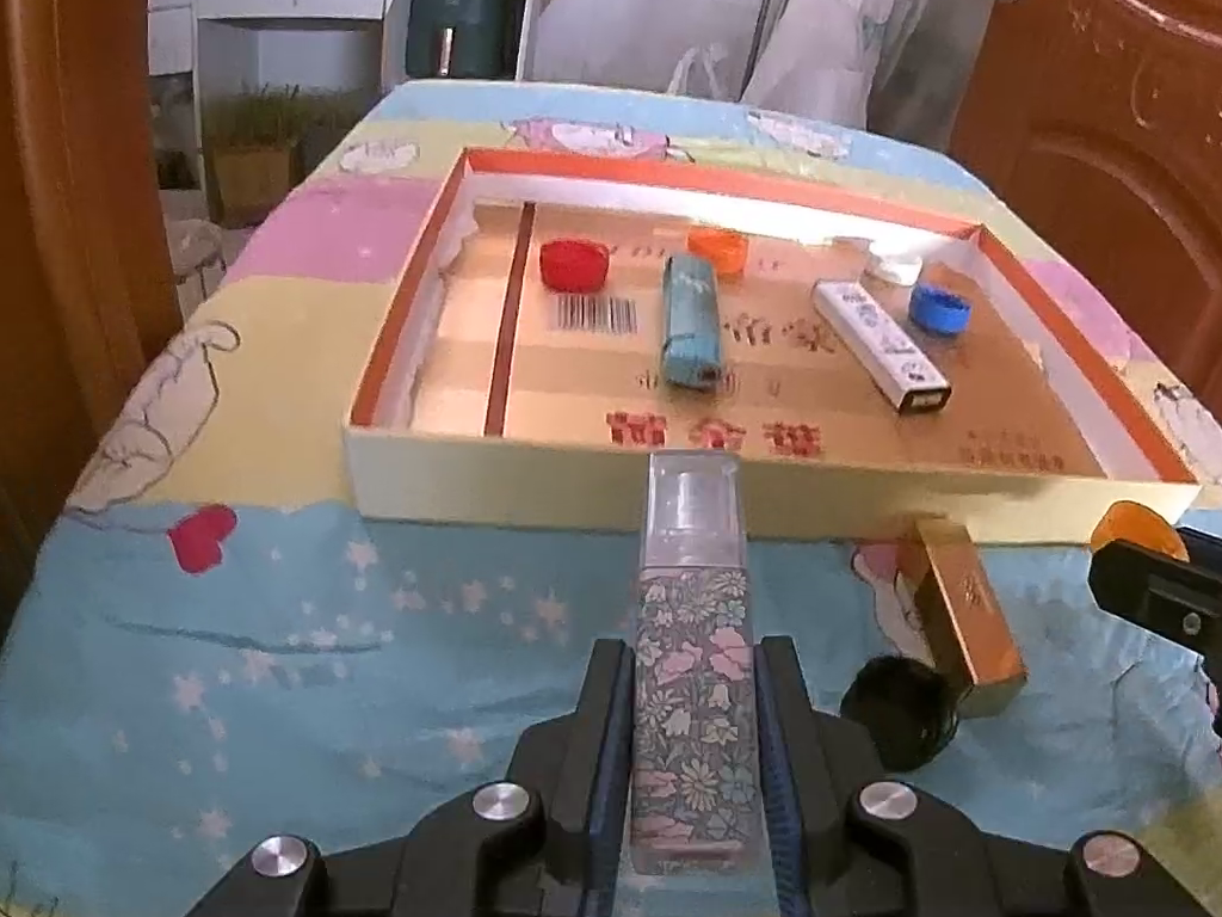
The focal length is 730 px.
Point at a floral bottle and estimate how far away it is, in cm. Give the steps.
Pixel: (687, 709)
Edges: (637, 664), (753, 667)
Size in the image = sqrt((753 - 637)**2 + (667 - 664)**2) = 116 px
Actual size ~ 1.9 cm
Distance = focal length * actual size / size in the image = 730 * 1.9 / 116 = 12.0 cm
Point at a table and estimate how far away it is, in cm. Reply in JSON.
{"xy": [248, 709], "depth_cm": 14.3}
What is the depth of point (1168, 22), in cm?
59.1
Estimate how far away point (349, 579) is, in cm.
17.8
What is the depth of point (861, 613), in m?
0.206
